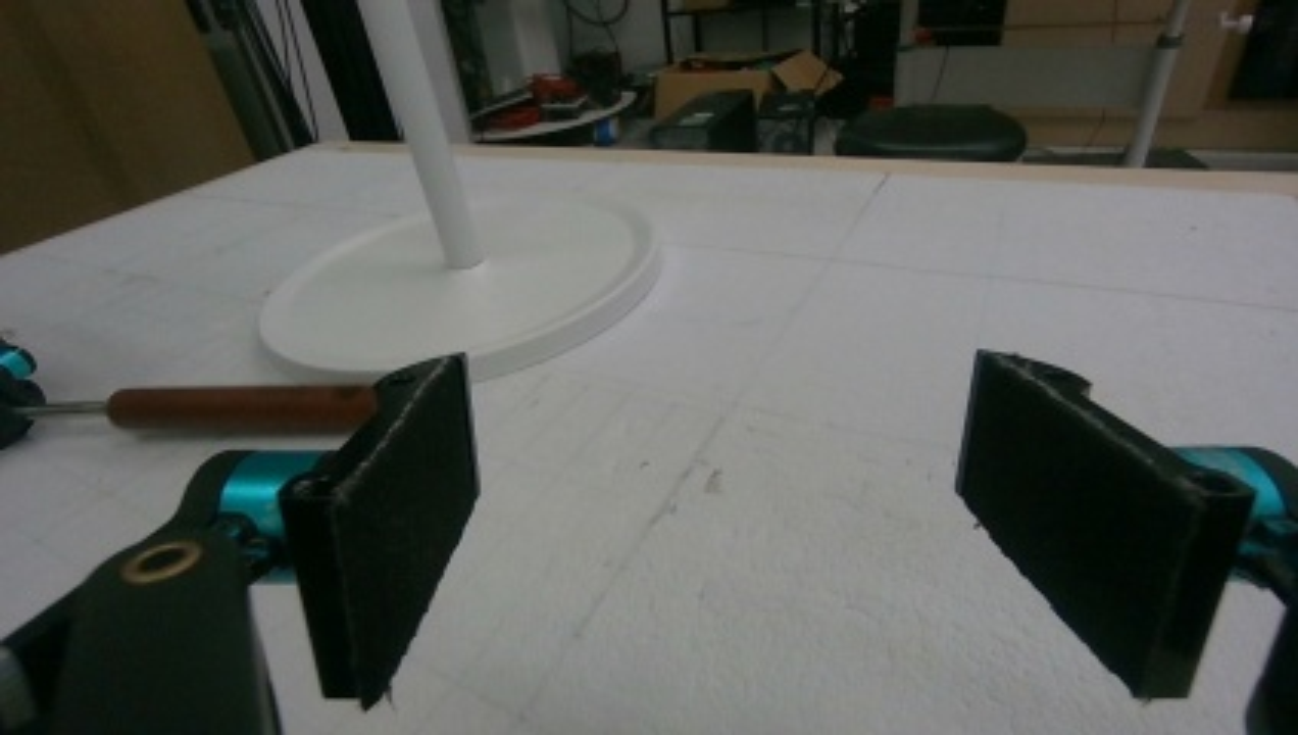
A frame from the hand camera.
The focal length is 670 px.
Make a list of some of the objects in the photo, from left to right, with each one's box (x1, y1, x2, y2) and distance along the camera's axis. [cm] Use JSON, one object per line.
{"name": "cardboard box", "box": [0, 0, 254, 251], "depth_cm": 161.0}
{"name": "brown wooden handle tool", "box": [9, 386, 377, 432], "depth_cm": 25.1}
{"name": "white round base stand", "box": [260, 199, 661, 380], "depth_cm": 33.2}
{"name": "cardboard box", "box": [655, 52, 842, 119], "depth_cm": 271.2}
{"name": "black stool", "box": [836, 104, 1026, 162], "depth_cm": 113.7}

